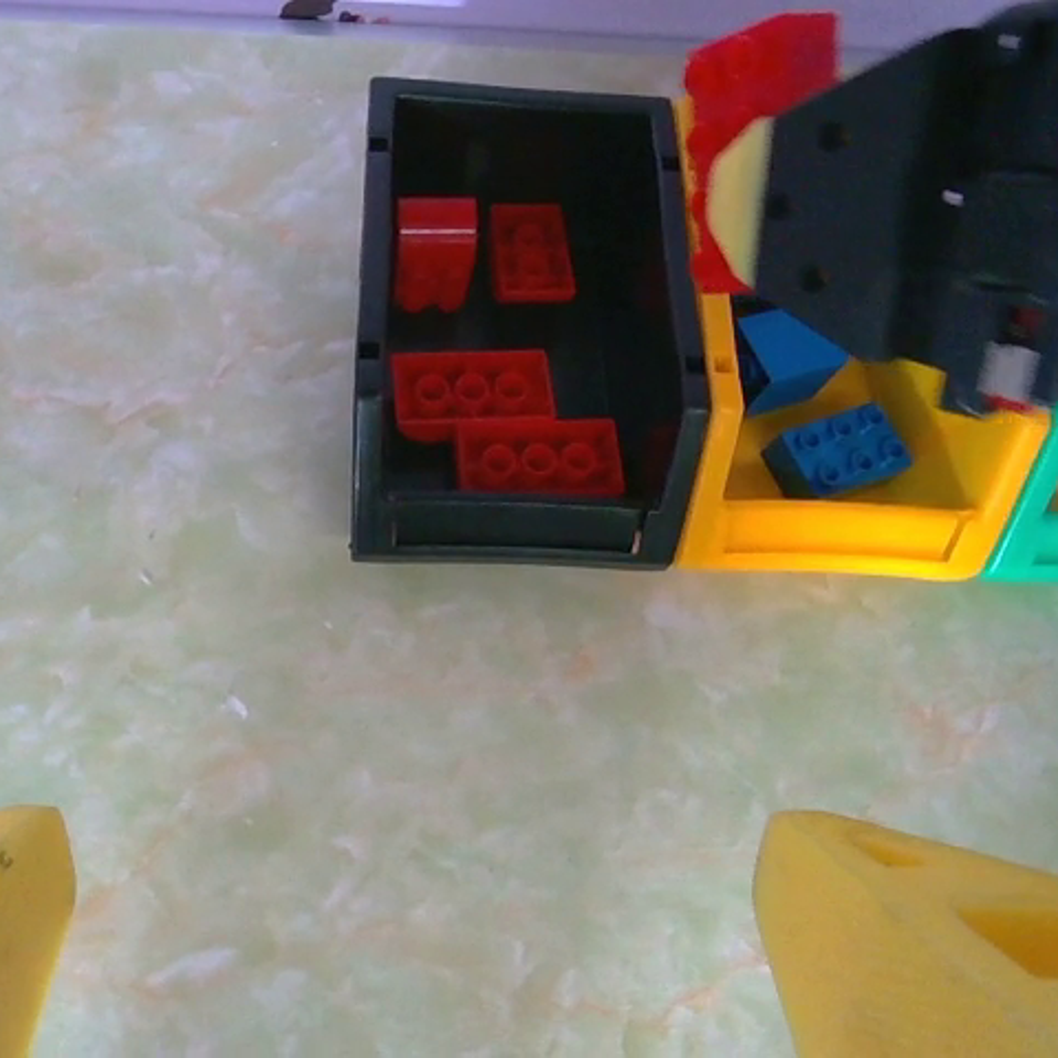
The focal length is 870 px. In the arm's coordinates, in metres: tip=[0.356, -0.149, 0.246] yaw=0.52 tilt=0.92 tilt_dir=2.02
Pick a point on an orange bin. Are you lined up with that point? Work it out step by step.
Orange bin: at (845, 536)
Going straight down, the gripper lands at: (352, 865)
Gap right in the picture ≈ 0.178 m
Gap up in the picture ≈ 0.116 m
Picture right, in the arm's axes = (cos(yaw), sin(yaw)) = (cos(0.52), sin(0.52)) = (0.868, 0.497)
Picture up, in the arm's axes = (-sin(yaw), cos(yaw)) = (-0.497, 0.868)
Move = gap right × picture right + gap up × picture up = 0.178 × (0.868, 0.497) + 0.116 × (-0.497, 0.868) = (0.097, 0.189) m
Target = tip + move = (0.356, -0.149) + (0.097, 0.189) = (0.453, 0.040) m
Distance to move = √(0.097² + 0.189²) = 0.212 m
Lined up (within 0.02 m)? 0.212 ≥ 0.02, so no
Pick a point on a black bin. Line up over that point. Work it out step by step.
Black bin: at (514, 536)
Going straight down, the gripper lands at: (352, 865)
Gap right in the picture ≈ 0.054 m
Gap up in the picture ≈ 0.112 m
Picture right, in the arm's axes = (cos(yaw), sin(yaw)) = (cos(0.52), sin(0.52)) = (0.868, 0.497)
Picture up, in the arm's axes = (-sin(yaw), cos(yaw)) = (-0.497, 0.868)
Move = gap right × picture right + gap up × picture up = 0.054 × (0.868, 0.497) + 0.112 × (-0.497, 0.868) = (-0.009, 0.124) m
Target = tip + move = (0.356, -0.149) + (-0.009, 0.124) = (0.347, -0.025) m
Distance to move = √((-0.009)² + 0.124²) = 0.124 m
Lined up before the move (within 0.02 m)? 0.124 ≥ 0.02, so no
